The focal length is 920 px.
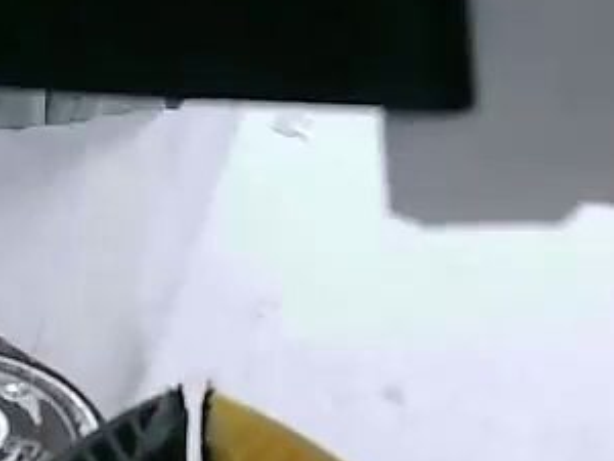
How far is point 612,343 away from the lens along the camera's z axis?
44.6 centimetres

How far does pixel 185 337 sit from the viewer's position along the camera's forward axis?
1.270 feet

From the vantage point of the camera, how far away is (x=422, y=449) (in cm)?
35.6

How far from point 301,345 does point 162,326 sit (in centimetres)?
6.0

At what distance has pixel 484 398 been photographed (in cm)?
39.0

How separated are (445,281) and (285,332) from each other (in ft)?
0.34

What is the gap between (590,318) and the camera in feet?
1.52

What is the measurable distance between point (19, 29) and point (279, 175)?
468 mm

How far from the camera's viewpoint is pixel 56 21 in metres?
0.06

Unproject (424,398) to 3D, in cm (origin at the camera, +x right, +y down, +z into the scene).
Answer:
(4.8, 6.8, 38.1)

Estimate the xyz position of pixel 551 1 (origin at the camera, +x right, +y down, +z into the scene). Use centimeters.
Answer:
(1.4, -1.3, 5.5)

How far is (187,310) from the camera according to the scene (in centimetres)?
40.3

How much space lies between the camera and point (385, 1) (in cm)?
5.6

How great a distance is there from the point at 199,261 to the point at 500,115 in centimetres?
38.5

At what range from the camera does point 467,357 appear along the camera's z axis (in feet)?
1.35

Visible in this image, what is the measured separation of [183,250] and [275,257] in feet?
0.15

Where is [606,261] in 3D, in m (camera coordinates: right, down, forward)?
(0.164, 0.017, 0.518)
